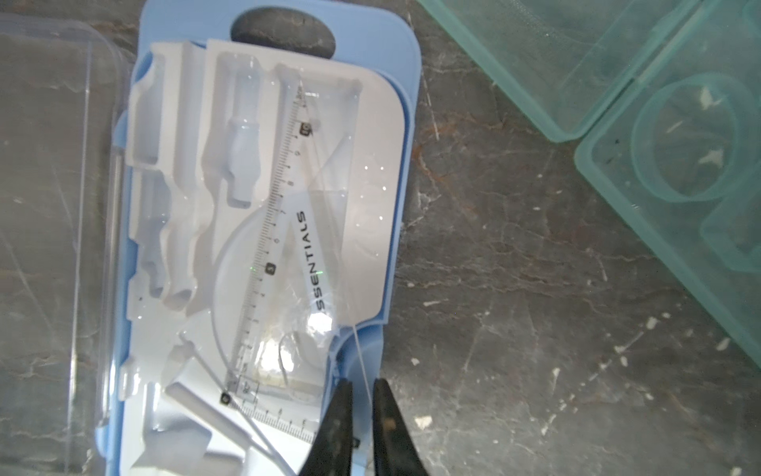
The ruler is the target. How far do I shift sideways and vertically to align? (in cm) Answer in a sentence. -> Getting the TCP in line with the ruler takes 3.3 centimetres to the left and 0.9 centimetres down.
